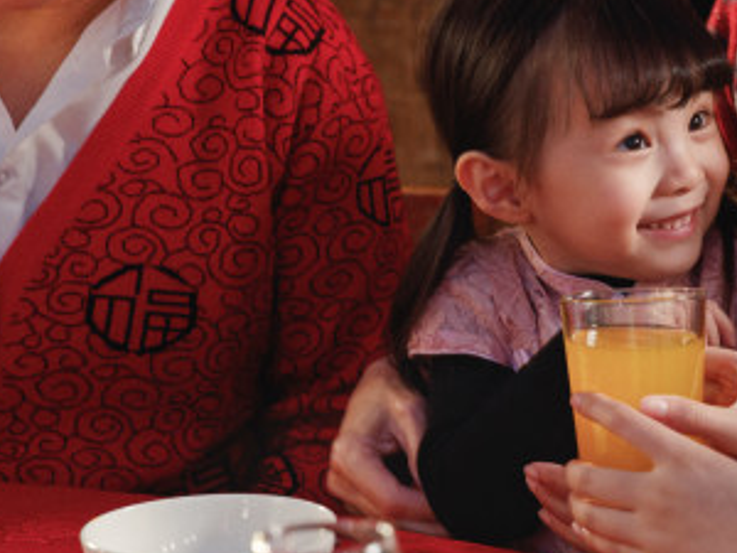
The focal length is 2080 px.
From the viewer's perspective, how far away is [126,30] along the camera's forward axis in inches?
84.7

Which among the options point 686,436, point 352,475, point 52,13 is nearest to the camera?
point 686,436

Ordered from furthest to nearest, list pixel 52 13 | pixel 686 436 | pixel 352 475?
pixel 52 13 > pixel 352 475 > pixel 686 436

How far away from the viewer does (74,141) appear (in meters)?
2.14

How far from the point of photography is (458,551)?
1585 millimetres

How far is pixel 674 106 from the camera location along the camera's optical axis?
196 centimetres

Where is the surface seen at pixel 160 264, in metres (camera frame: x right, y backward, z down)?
(-0.21, -2.13, -0.01)

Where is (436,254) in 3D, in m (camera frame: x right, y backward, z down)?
(0.07, -2.06, -0.02)

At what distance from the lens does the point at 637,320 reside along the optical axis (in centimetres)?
156

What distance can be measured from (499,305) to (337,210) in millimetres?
263

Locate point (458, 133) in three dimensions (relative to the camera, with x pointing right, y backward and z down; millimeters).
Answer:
(89, -2058, -141)

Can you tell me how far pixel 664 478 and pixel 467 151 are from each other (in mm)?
710

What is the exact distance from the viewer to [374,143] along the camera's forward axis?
221 cm

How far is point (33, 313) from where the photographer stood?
2104mm

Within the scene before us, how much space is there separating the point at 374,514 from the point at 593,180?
1.22ft

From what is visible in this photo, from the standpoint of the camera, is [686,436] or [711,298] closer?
[686,436]

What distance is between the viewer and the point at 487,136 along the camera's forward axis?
202 centimetres

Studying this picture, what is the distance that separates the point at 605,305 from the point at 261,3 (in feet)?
2.48

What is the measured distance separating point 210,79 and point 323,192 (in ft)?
0.54

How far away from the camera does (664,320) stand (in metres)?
1.55

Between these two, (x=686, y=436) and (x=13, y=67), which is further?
(x=13, y=67)

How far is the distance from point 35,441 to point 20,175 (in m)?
0.27

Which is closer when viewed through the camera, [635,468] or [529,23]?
[635,468]
